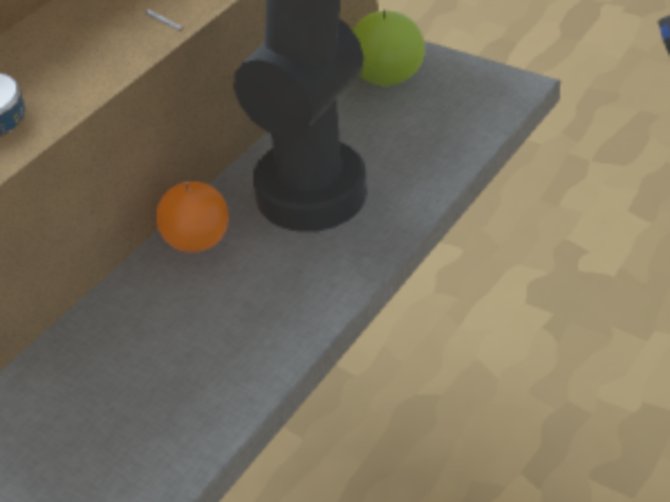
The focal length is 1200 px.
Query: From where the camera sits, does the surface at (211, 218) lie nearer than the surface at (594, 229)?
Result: Yep.
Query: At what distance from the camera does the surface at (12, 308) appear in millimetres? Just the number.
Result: 995
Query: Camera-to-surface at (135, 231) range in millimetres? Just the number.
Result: 1102
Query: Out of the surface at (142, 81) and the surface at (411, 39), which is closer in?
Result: surface at (142, 81)
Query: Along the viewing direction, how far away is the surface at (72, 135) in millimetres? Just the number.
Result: 977
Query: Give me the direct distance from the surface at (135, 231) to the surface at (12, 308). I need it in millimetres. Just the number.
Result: 153
